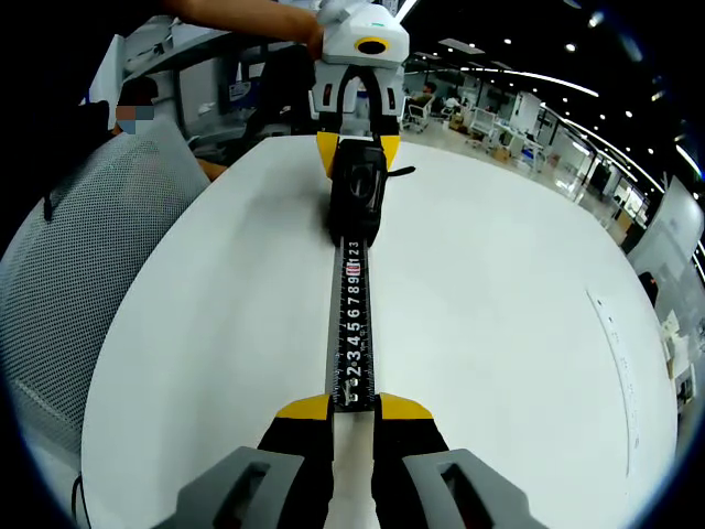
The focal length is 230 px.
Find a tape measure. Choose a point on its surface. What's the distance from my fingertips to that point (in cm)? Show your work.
Where the fingertips would meet: at (363, 388), depth ~ 12.5 cm
Tape measure: at (354, 360), depth ~ 13.3 cm
Ahead = object depth - fingertip depth = 13.3 - 12.5 = 0.8 cm
Right of the fingertips ~ -0.5 cm
Down from the fingertips ~ -1.5 cm
Total distance = sqrt(ahead**2 + right**2 + down**2) = sqrt(0.8**2 + (-0.5)**2 + (-1.5)**2) = 1.8 cm
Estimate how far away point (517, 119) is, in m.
3.319
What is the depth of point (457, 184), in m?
0.351
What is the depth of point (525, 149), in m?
3.136
